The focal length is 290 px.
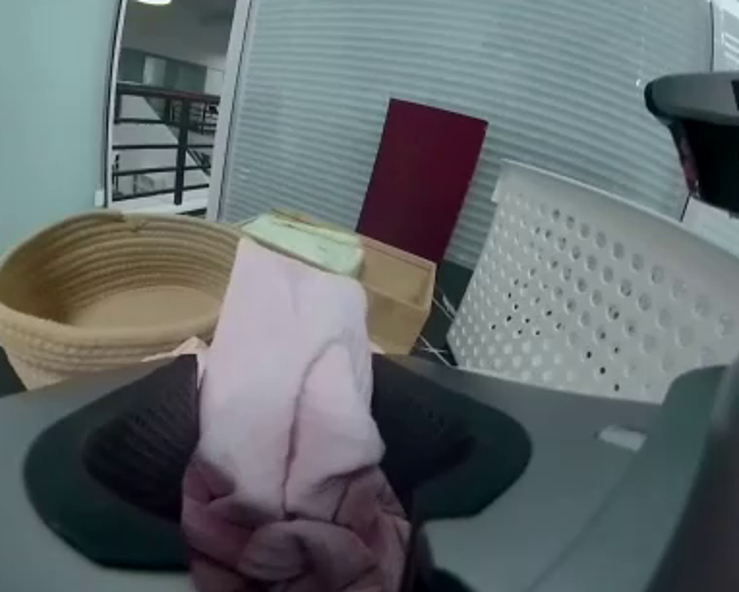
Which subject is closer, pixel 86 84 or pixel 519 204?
pixel 519 204

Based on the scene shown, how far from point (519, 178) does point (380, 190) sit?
31.4cm

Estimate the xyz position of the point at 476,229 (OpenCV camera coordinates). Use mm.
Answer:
(233, -133, 628)

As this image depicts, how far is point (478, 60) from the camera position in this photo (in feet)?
1.564

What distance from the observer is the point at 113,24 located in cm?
61.9

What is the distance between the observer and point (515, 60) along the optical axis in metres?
0.460

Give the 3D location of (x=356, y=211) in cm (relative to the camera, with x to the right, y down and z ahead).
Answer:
(-2.5, -20.1, 69.2)

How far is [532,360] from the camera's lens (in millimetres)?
241

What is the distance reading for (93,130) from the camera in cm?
85.6

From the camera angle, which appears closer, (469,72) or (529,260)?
(529,260)

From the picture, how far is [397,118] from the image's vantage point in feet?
1.541

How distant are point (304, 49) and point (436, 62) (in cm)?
32.6

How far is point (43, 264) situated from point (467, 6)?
0.794m

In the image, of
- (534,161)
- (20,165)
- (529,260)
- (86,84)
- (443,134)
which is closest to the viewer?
(529,260)

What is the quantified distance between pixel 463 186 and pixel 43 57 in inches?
66.40

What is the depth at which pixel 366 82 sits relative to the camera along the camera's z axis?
549mm

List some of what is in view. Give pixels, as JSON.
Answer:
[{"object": "pink clothes", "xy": [287, 393]}]

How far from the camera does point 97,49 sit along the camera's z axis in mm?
636
